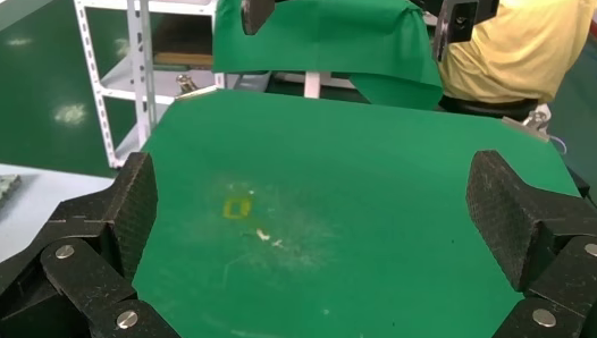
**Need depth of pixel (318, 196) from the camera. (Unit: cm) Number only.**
61.9

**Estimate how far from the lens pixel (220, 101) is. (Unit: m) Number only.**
0.779

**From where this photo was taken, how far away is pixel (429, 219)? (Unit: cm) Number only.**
60.3

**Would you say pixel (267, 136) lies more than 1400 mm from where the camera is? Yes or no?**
No

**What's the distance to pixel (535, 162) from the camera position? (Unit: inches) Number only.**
28.0

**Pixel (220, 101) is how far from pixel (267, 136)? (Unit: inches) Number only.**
4.7

